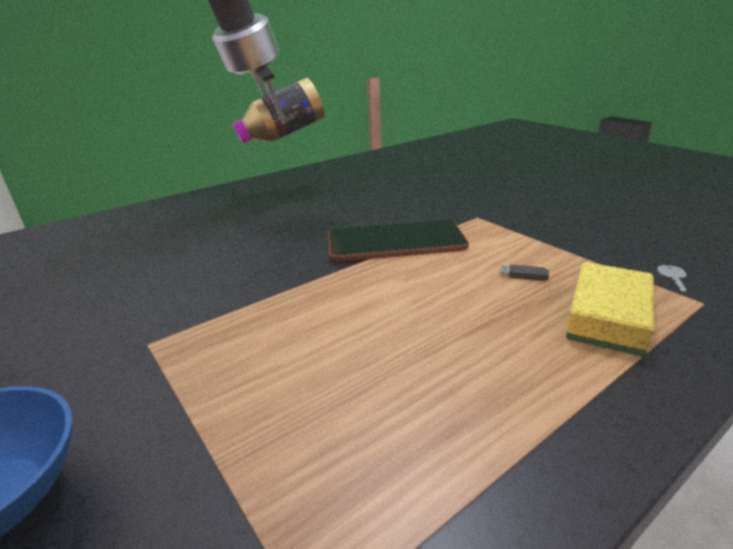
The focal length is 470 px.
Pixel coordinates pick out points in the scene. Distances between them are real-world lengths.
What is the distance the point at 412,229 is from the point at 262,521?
0.384 meters

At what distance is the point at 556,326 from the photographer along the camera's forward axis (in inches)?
15.86

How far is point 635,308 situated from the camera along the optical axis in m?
0.370

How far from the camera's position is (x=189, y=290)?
0.491 m

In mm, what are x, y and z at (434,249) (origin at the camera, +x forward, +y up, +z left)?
(529, 28, -78)

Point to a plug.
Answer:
(525,272)

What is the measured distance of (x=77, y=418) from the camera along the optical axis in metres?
0.341

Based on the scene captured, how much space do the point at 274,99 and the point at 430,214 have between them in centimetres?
25.4

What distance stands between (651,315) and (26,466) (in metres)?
0.448

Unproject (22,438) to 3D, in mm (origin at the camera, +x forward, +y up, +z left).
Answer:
(312, -105, 220)

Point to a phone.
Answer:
(395, 240)

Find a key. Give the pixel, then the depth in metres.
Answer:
[673, 275], 0.465 metres

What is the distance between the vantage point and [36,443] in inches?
12.16

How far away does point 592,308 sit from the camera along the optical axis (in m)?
0.373

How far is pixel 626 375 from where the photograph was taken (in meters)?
0.348

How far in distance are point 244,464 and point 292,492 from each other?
0.039m

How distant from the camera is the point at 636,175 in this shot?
0.742 metres

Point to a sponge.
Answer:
(612,309)
